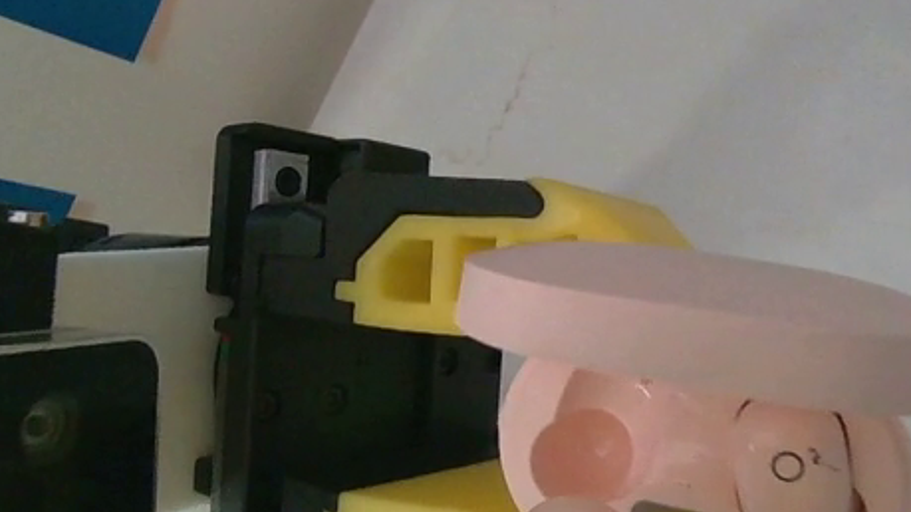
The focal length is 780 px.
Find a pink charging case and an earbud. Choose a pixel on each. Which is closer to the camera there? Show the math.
Pink charging case: pixel (733, 384), depth ≈ 7.1 cm
Earbud: pixel (794, 477), depth ≈ 9.9 cm
Comparison: 7.1 < 9.9
Closer: pink charging case
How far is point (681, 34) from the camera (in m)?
0.47
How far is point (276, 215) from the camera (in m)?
0.14
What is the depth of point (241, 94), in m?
0.69
